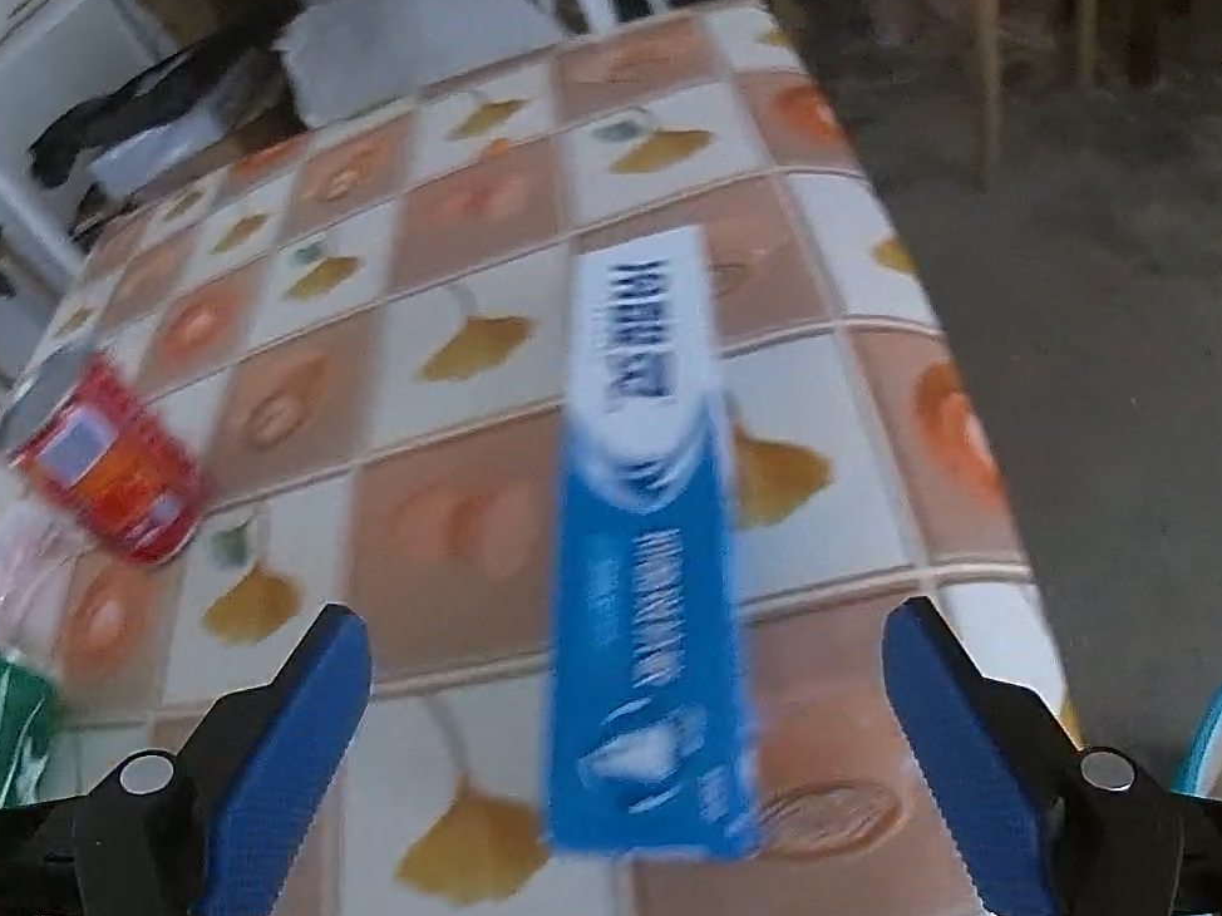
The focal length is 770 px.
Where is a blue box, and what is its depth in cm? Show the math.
Pixel: (648, 547)
Edge pixels: (553, 543), (733, 543)
Span in the image = 733 - 553 = 180 px
Real span ≈ 4.7 cm
Distance = focal length × real span / span in the image = 770 × 4.7 / 180 = 20.1 cm
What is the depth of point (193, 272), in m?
0.456
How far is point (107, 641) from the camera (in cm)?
27.8
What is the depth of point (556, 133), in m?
0.396
